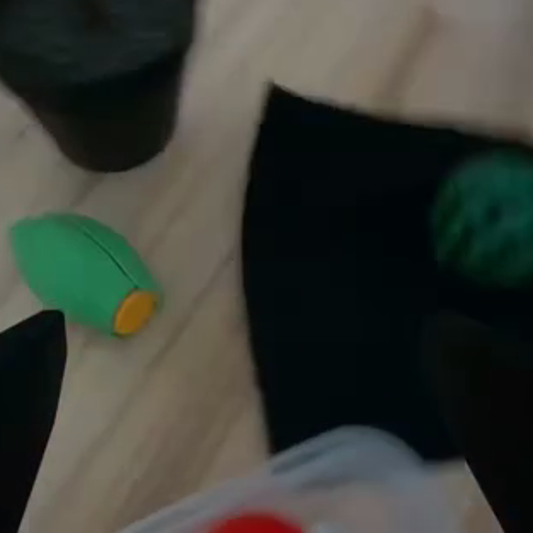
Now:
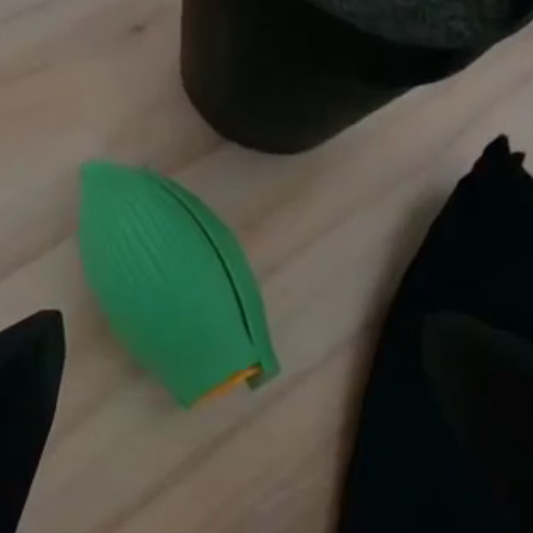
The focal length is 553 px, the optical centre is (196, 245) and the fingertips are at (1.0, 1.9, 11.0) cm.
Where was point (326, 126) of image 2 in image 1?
[157, 134]
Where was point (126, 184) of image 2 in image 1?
[38, 229]
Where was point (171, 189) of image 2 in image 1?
[66, 220]
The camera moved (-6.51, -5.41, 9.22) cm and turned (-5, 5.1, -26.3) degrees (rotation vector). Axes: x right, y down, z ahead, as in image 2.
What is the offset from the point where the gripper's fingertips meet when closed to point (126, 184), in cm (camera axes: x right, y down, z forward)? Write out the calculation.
Match in image 1: (38, 229)
Lens distortion: small
With the camera's turn undone = (38, 229) rotated by (5, -5.1, 26.3) degrees = (19, 98)
Parallax in x = 19 - 126 = -107 px
Pixels from centre = 19 - 196 = -177 px
Depth = (focal length * move right - pixels from centre * move ahead) / parallax = (553 * (-6.51) - (-177) * 9.22) / (-107) = (-3600.03 - (-1631.94)) / (-107) = -1968.09 / (-107) = 18.4 cm
Right of the camera = (x - centre x) * depth / focal length = (126 - 196) * 18.4 / 553 = -2.3 cm
Down from the camera = (y - centre y) * depth / focal length = (184 - 245) * 18.4 / 553 = -2.0 cm
Offset = (right, down, depth) - fingertips = (-2.3, -2.0, 18.4) - (1.0, 1.9, 11.0) = (-3.3, -3.9, 7.4) cm
Between the fingers? no
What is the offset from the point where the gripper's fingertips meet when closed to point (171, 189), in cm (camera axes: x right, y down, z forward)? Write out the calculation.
Match in image 1: (66, 220)
Lens distortion: small
With the camera's turn undone = (66, 220) rotated by (5, -5.1, 26.3) degrees = (49, 103)
Parallax in x = 49 - 171 = -122 px
Pixels from centre = 49 - 196 = -147 px
Depth = (focal length * move right - pixels from centre * move ahead) / parallax = (553 * (-6.51) - (-147) * 9.22) / (-122) = (-3600.03 - (-1355.34)) / (-122) = -2244.69 / (-122) = 18.4 cm
Right of the camera = (x - centre x) * depth / focal length = (171 - 196) * 18.4 / 553 = -0.8 cm
Down from the camera = (y - centre y) * depth / focal length = (189 - 245) * 18.4 / 553 = -1.9 cm
Offset = (right, down, depth) - fingertips = (-0.8, -1.9, 18.4) - (1.0, 1.9, 11.0) = (-1.8, -3.8, 7.4) cm
Between the fingers? no
